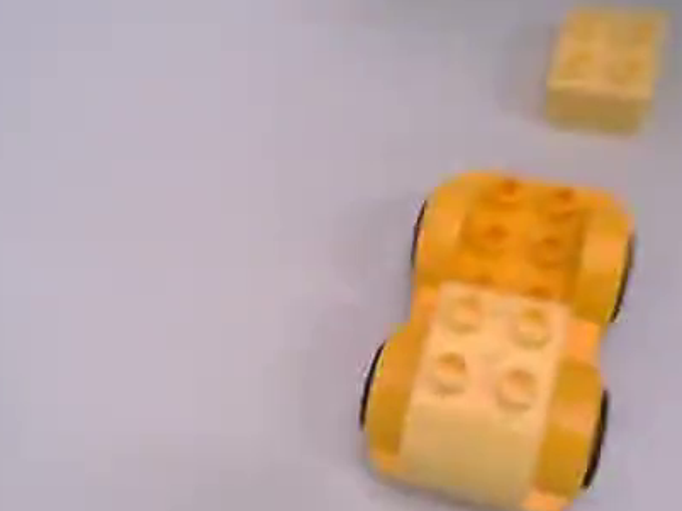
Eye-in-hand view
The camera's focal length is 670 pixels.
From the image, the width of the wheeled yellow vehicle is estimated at 2 in.
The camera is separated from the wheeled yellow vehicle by 6 in.
